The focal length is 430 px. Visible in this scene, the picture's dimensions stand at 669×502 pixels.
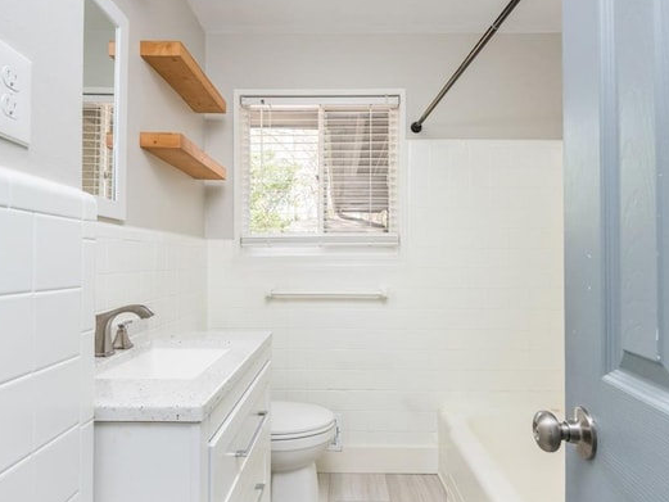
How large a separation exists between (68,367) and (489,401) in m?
2.22

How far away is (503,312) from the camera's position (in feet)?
7.90

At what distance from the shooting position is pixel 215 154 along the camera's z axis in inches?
96.4

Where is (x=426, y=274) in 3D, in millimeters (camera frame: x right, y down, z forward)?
(515, 129, 2414)

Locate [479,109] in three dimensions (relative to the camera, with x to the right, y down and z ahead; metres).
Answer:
(0.81, -0.79, 2.43)

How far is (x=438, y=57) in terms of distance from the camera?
243 centimetres

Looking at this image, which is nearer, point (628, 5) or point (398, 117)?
point (628, 5)

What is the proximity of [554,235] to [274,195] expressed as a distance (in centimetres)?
158

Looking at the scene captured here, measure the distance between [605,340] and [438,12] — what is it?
2.18m

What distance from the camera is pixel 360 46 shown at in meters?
2.44

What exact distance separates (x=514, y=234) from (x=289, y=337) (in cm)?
138

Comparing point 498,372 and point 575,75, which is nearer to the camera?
point 575,75

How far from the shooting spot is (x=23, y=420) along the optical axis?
59 centimetres

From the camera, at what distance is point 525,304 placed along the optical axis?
2406 mm

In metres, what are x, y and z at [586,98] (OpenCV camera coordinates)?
(0.37, -0.23, 0.65)

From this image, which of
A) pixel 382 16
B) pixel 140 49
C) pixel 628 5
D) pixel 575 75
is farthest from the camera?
pixel 382 16

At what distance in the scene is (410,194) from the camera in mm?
2429

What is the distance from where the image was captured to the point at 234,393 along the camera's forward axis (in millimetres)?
1124

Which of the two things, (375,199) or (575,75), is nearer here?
(575,75)

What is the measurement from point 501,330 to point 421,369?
1.61 ft

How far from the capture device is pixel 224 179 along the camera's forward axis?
222 cm

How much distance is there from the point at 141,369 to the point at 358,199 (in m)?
1.50

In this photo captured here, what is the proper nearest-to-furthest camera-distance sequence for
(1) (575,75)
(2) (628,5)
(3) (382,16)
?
(2) (628,5), (1) (575,75), (3) (382,16)
